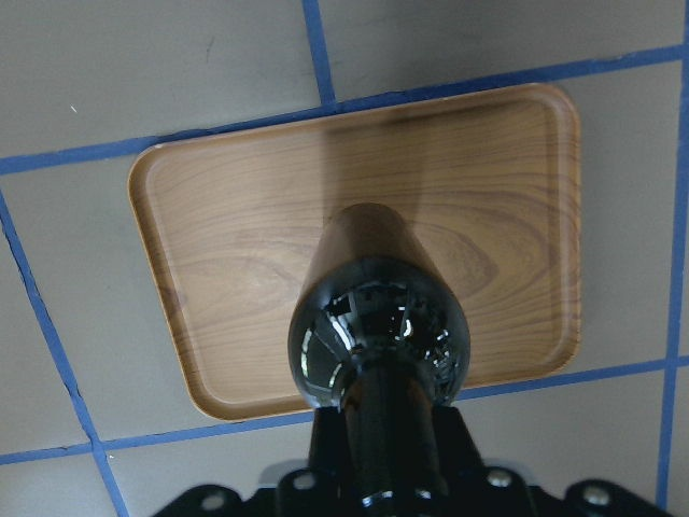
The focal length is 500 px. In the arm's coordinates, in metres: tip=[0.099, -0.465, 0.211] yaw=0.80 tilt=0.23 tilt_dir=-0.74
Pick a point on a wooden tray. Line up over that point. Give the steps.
Wooden tray: at (477, 167)
Spot straight below the gripper: (362, 243)
Gap right in the picture ≈ 0.080 m
Gap up in the picture ≈ 0.055 m
Picture right, in the arm's axes = (cos(yaw), sin(yaw)) = (cos(0.80), sin(0.80)) = (0.697, 0.717)
Picture up, in the arm's axes = (-sin(yaw), cos(yaw)) = (-0.717, 0.697)
Move = gap right · picture right + gap up · picture up = 0.080 · (0.697, 0.717) + 0.055 · (-0.717, 0.697) = (0.016, 0.096) m
Goal = tip + move = (0.099, -0.465) + (0.016, 0.096) = (0.115, -0.369) m
Length of the move = √(0.016² + 0.096²) = 0.097 m
Lined up already (within 0.02 m)? 0.097 ≥ 0.02, so no
